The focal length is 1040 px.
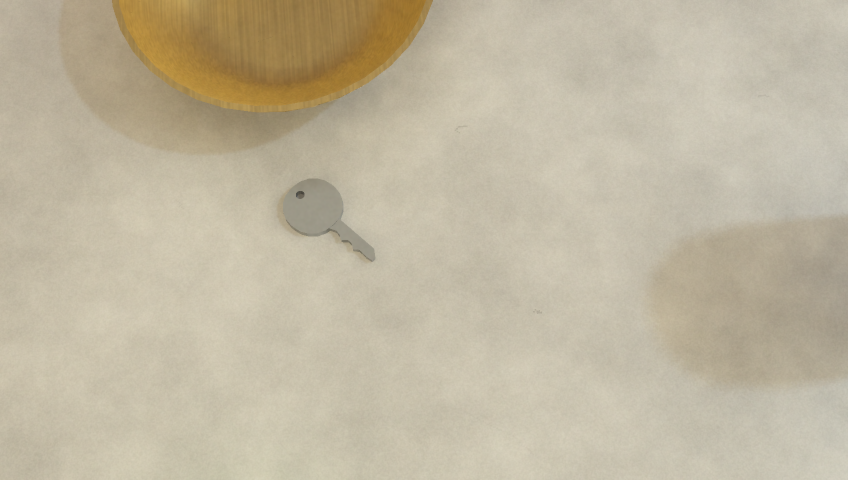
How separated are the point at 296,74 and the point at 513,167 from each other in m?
0.11

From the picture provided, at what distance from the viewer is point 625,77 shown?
0.49m

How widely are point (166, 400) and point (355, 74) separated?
165mm

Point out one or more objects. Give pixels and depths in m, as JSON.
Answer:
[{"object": "key", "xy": [321, 214], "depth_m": 0.461}]

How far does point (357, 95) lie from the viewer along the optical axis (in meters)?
0.49

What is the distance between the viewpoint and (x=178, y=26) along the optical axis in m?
0.49

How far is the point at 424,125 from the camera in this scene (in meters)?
0.48

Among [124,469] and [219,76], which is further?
[219,76]

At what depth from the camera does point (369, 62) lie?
474mm

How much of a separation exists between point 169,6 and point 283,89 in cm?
6.9

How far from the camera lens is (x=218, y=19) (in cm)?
49.8

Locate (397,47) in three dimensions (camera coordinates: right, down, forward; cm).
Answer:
(-1.2, -8.5, 46.0)

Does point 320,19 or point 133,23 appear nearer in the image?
point 133,23

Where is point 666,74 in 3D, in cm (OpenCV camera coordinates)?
(11.4, -7.8, 49.0)

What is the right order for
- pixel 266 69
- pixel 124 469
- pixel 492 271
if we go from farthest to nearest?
1. pixel 266 69
2. pixel 492 271
3. pixel 124 469

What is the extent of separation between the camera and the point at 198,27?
49.5cm

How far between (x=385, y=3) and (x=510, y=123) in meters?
0.08

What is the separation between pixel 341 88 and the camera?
460 mm
